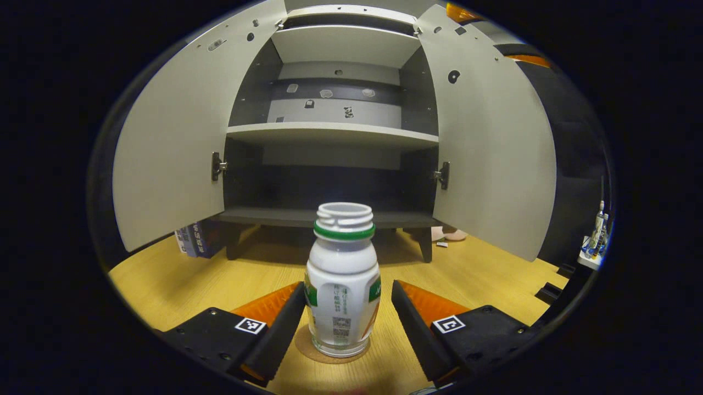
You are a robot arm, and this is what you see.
Estimate the camera's range to the surface at (294, 122). (in inches) ~11.6 in.
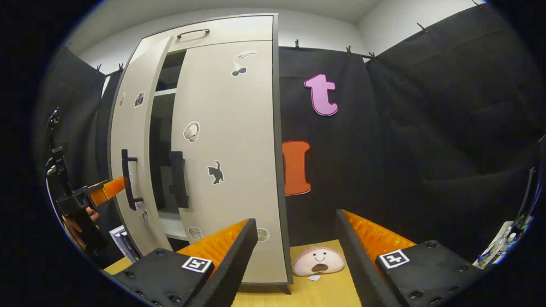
Estimate the camera's range to the surface at (338, 64). (in inches) ~36.0 in.
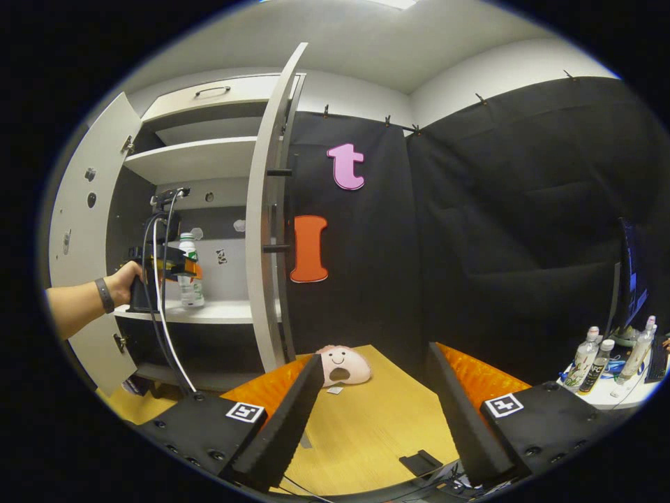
Estimate the camera's range to the surface at (375, 401). (in inches) ~24.5 in.
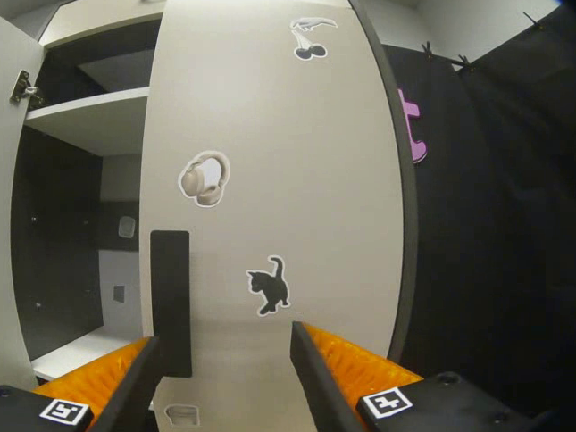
Estimate the camera's range to the black handle located at (171, 303). (in inches) ~7.7 in.
